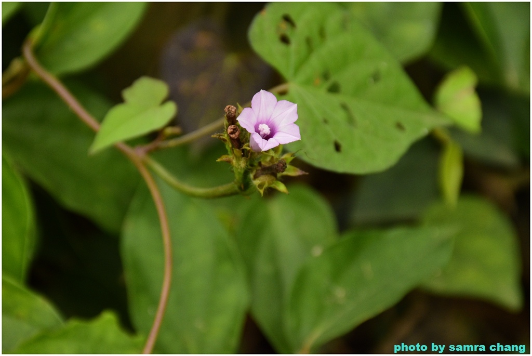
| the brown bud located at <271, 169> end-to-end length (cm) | 1 |
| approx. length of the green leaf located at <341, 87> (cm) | 7 |
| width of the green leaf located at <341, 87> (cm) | 5 |
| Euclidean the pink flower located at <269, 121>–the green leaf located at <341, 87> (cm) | 7 |
